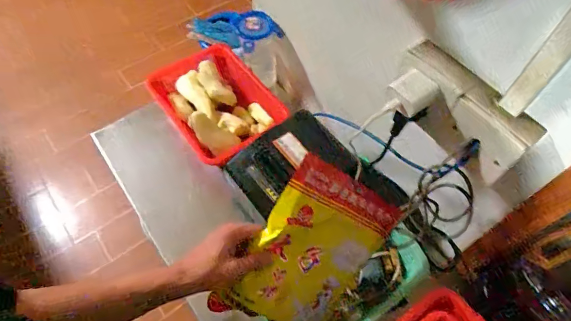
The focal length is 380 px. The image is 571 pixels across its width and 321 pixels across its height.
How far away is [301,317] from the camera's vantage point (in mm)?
526

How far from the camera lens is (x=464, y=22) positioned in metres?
0.392

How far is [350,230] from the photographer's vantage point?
0.519m

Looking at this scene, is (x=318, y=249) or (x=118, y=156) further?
(x=118, y=156)

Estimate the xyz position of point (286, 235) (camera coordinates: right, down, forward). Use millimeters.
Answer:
(2, 98, 491)

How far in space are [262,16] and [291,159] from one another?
0.293 meters

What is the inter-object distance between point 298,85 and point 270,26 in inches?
6.23

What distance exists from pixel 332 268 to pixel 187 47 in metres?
0.546

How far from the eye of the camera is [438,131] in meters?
0.463

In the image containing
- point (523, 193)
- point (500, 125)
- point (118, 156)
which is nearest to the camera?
point (500, 125)

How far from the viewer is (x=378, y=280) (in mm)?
599

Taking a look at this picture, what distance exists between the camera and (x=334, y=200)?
0.500 m

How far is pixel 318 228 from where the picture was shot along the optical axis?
19.80 inches

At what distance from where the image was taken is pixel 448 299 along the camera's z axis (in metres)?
0.535

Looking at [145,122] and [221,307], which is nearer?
[221,307]

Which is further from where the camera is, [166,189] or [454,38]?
[166,189]

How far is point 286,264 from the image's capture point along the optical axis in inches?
19.86

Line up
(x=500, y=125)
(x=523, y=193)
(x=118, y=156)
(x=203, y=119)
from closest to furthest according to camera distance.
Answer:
(x=500, y=125) < (x=523, y=193) < (x=203, y=119) < (x=118, y=156)

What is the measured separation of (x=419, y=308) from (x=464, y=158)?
0.783ft

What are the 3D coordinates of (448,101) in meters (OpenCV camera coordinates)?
(0.184, -0.067, 0.414)

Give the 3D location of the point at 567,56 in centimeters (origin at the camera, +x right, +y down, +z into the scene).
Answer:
(25.0, -9.3, 32.2)

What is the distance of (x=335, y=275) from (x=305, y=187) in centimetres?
14.3

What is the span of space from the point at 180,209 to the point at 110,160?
7.26 inches
